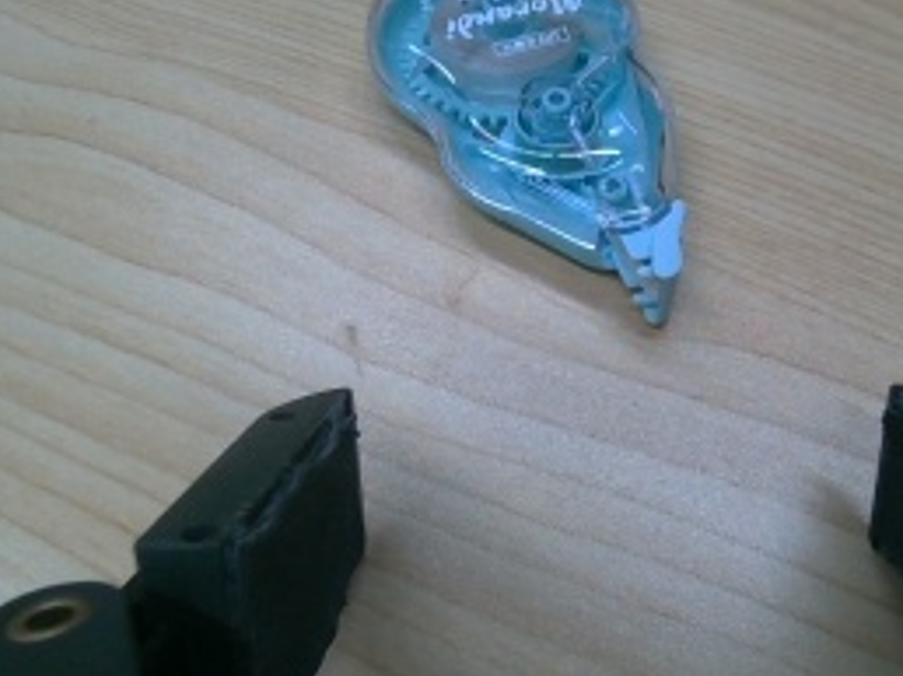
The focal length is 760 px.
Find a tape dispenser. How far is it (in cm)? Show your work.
Position in the image: (537, 106)
Opposite edges: (447, 171), (663, 99)
Span in pixels = sqrt((663 - 447)^2 + (171 - 99)^2) = 228 px
Actual span ≈ 4.0 cm
Distance = focal length * actual span / span in pixels = 760 * 4.0 / 228 = 13.3 cm
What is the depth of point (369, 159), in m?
0.14
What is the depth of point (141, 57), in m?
0.16
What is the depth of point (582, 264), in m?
0.13
